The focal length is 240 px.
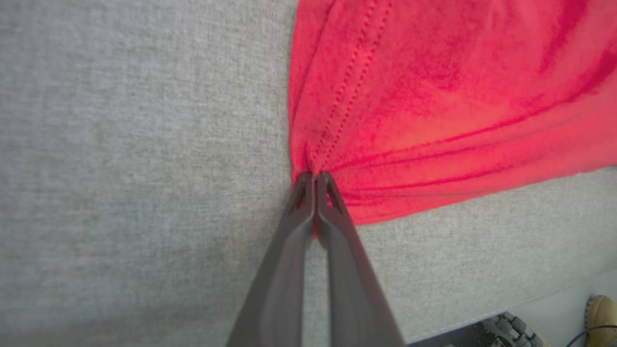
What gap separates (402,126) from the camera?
0.104 metres

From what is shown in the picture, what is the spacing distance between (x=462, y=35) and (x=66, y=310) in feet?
0.616

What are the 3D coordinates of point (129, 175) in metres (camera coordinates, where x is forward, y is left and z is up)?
(0.073, 0.056, -0.003)

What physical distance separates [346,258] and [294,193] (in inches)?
1.16

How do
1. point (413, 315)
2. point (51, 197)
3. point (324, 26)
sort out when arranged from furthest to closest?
point (413, 315), point (324, 26), point (51, 197)

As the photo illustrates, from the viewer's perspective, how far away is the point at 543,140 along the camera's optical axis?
132mm

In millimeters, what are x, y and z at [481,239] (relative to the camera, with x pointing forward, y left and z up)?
(128, -96, -41)

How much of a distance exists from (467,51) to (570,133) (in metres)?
0.095

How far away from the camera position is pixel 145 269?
0.250ft

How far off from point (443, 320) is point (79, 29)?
198 mm

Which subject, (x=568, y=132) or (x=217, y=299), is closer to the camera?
(x=217, y=299)

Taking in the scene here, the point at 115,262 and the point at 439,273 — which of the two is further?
the point at 439,273

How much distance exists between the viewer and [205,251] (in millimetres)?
82

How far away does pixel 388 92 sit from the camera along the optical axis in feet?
0.326

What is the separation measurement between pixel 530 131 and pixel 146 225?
0.189m

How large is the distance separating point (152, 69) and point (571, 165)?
8.93 inches

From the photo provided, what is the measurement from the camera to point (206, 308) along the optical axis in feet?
0.276

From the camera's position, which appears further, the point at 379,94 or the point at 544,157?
the point at 544,157

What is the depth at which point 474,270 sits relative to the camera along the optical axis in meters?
0.129

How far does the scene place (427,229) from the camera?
11.4cm

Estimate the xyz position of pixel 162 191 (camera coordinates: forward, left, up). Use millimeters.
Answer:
(76, 48, -8)

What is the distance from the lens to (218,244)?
0.273 ft

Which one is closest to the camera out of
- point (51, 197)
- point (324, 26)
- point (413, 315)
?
point (51, 197)
